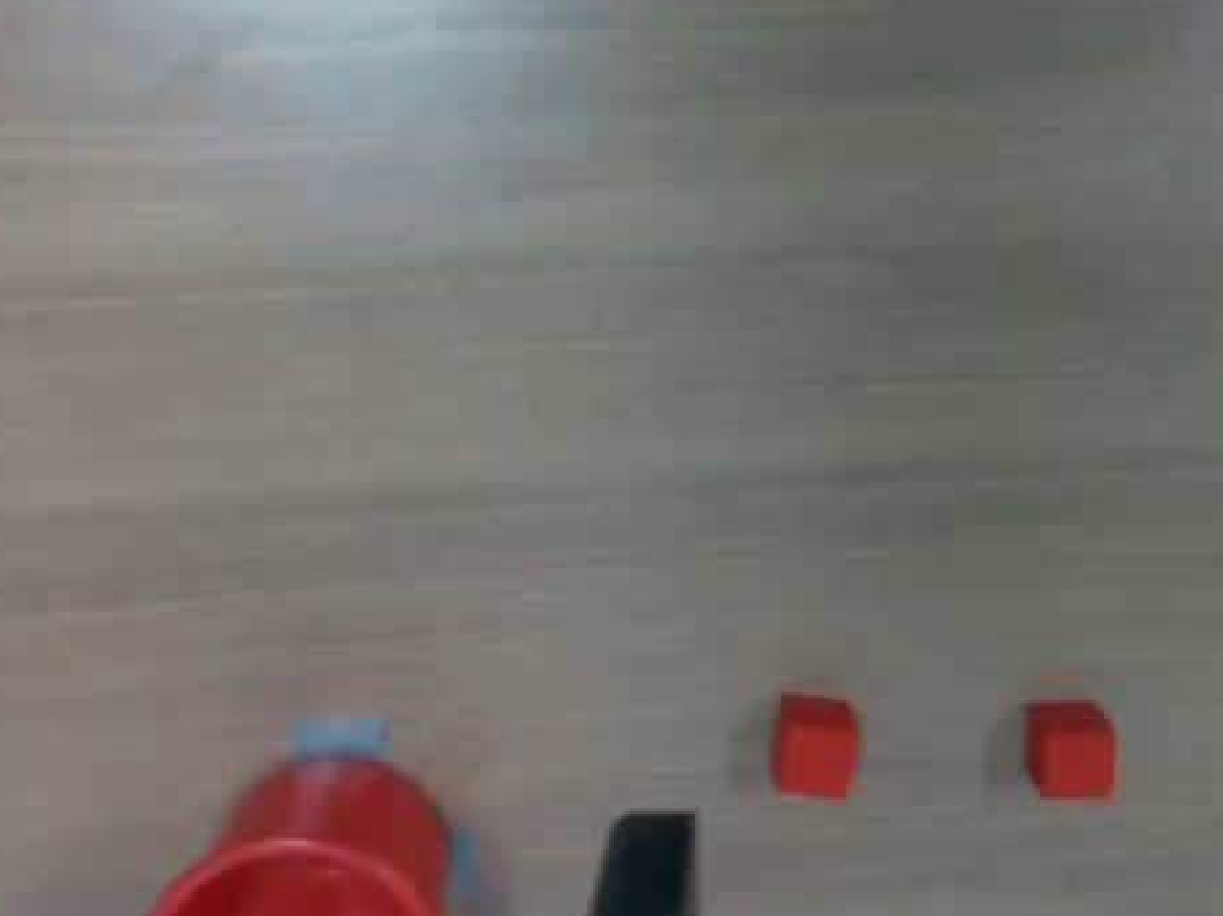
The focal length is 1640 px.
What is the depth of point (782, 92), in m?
0.55
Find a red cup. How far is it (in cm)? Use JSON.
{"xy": [329, 847], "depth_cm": 50.6}
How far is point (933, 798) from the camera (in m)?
0.61
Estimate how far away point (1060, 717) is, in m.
0.60
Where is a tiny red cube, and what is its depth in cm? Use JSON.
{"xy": [814, 747], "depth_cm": 57.1}
